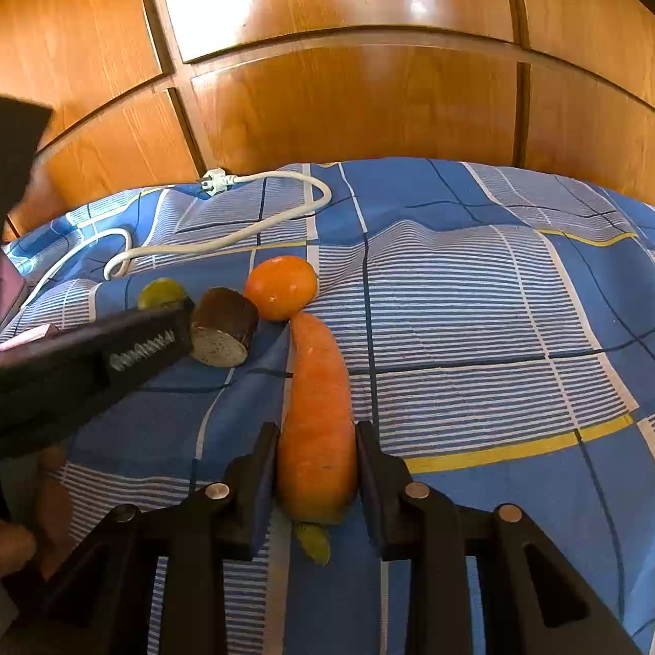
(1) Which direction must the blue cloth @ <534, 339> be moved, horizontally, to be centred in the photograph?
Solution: left
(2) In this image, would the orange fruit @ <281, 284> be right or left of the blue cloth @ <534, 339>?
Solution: left
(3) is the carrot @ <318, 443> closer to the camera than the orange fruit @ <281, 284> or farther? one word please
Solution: closer
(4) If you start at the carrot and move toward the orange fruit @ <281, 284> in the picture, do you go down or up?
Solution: up
